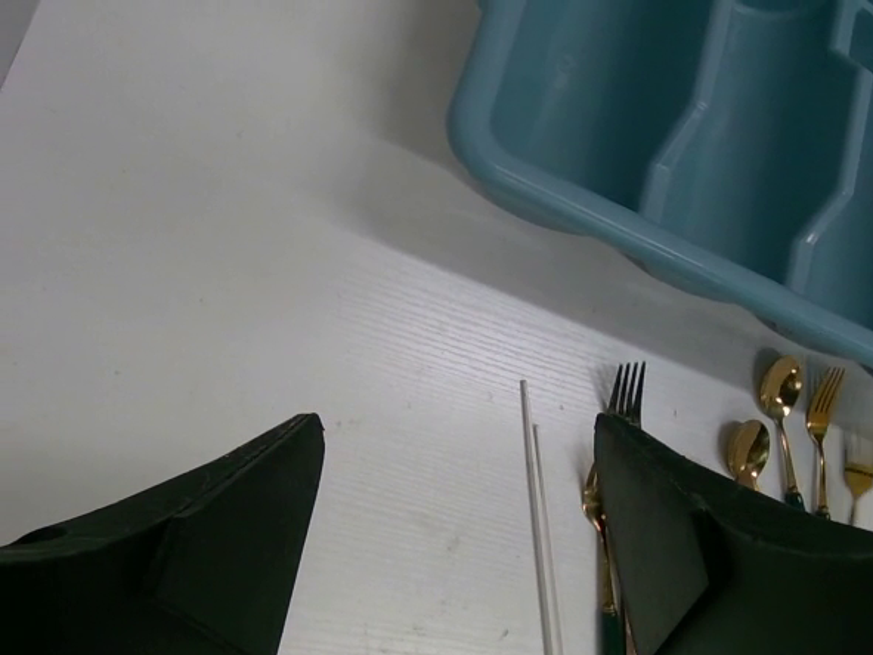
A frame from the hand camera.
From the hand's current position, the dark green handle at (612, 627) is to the right.
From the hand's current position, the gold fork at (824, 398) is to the right.
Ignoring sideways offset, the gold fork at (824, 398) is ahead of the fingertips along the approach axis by 0.18 m.
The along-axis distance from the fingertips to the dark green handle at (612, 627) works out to 0.02 m.
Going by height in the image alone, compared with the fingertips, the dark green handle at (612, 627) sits lower.
